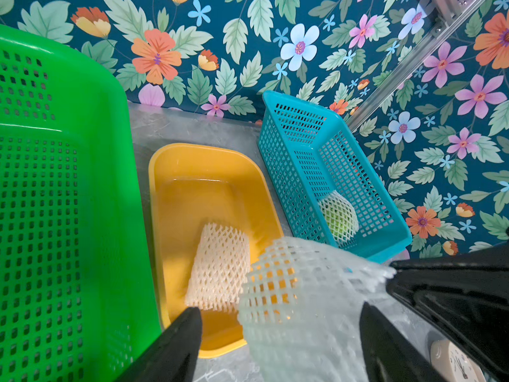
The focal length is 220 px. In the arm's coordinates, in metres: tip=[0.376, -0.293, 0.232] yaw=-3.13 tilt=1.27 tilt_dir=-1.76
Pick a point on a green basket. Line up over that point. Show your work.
Green basket: at (73, 314)
Spot straight below the gripper: (245, 335)
Offset right in the image ≈ -0.105 m
Offset up in the image ≈ 0.032 m
Image right, in the arm's axes = (cos(yaw), sin(yaw)) = (cos(-3.13), sin(-3.13)) = (-1.000, -0.012)
Image up, in the arm's axes = (-sin(yaw), cos(yaw)) = (0.012, -1.000)
Move = offset right × image right + offset up × image up = -0.105 × (-1.000, -0.012) + 0.032 × (0.012, -1.000) = (0.105, -0.031) m
New position = tip + move = (0.376, -0.293) + (0.105, -0.031) = (0.481, -0.324) m
Length of the move = √(0.105² + (-0.031)²) = 0.109 m
Lined up to begin with (within 0.02 m)? 0.109 ≥ 0.02, so no
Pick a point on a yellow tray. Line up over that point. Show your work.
Yellow tray: at (208, 186)
Spot straight below the gripper: (245, 335)
Offset right in the image ≈ -0.024 m
Offset up in the image ≈ 0.226 m
Image right, in the arm's axes = (cos(yaw), sin(yaw)) = (cos(-3.13), sin(-3.13)) = (-1.000, -0.012)
Image up, in the arm's axes = (-sin(yaw), cos(yaw)) = (0.012, -1.000)
Move = offset right × image right + offset up × image up = -0.024 × (-1.000, -0.012) + 0.226 × (0.012, -1.000) = (0.027, -0.226) m
New position = tip + move = (0.376, -0.293) + (0.027, -0.226) = (0.403, -0.519) m
Length of the move = √(0.027² + (-0.226)²) = 0.228 m
Lined up to begin with (within 0.02 m)? 0.228 ≥ 0.02, so no
